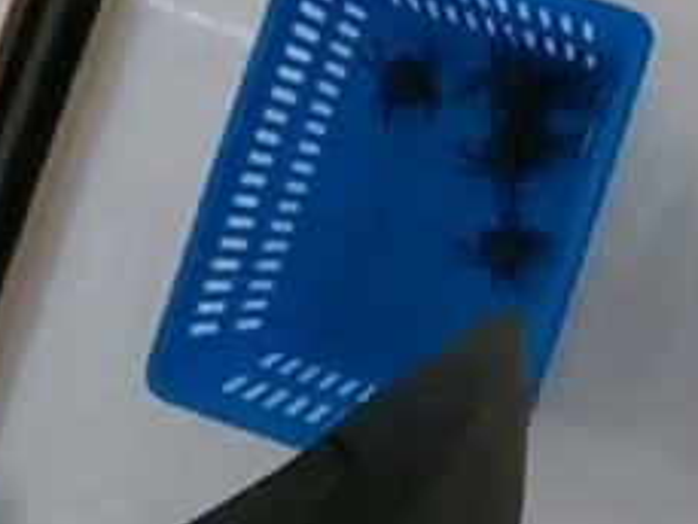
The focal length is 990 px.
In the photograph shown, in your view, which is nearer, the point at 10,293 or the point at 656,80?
the point at 656,80

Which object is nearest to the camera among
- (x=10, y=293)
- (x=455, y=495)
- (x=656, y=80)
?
(x=455, y=495)

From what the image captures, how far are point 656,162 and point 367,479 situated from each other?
0.280 m

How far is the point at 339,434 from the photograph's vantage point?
79mm

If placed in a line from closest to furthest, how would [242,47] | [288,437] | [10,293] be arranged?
[288,437]
[242,47]
[10,293]

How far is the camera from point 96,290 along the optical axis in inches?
15.40

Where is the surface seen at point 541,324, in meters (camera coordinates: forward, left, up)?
(0.289, -0.057, -0.019)

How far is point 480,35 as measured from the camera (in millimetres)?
333

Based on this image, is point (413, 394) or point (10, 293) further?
point (10, 293)

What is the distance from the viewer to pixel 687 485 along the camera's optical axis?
32.6 cm

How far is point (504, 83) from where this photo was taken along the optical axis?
33.4 cm

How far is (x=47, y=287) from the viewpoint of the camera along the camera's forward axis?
0.397 meters

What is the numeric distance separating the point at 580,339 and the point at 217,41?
16.9 cm

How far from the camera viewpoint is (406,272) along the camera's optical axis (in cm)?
35.0

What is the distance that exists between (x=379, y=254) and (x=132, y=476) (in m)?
0.121

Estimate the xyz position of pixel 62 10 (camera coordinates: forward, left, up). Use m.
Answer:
(0.380, 0.099, 0.090)

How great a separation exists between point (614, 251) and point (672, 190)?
0.095ft

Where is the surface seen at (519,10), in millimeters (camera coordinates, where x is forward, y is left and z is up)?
(295, -52, 77)

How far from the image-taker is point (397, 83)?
347 millimetres

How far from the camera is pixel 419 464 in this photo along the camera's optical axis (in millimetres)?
72

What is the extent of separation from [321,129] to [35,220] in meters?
0.116

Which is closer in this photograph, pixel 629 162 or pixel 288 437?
pixel 288 437
